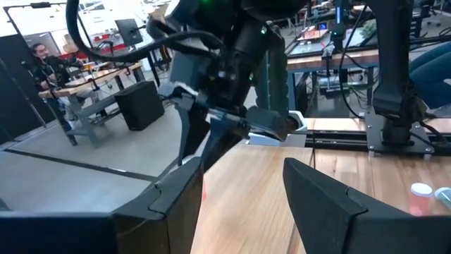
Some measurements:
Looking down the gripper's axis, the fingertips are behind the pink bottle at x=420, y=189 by 22.4 cm.
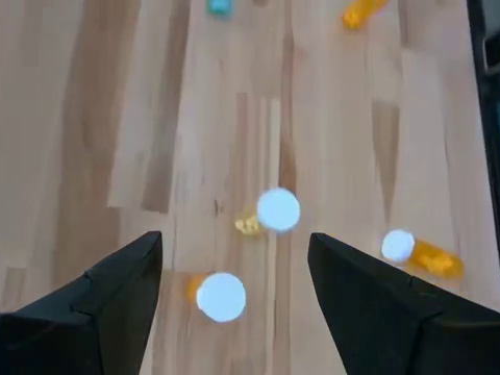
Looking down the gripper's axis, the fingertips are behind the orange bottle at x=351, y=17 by 26.5 cm.
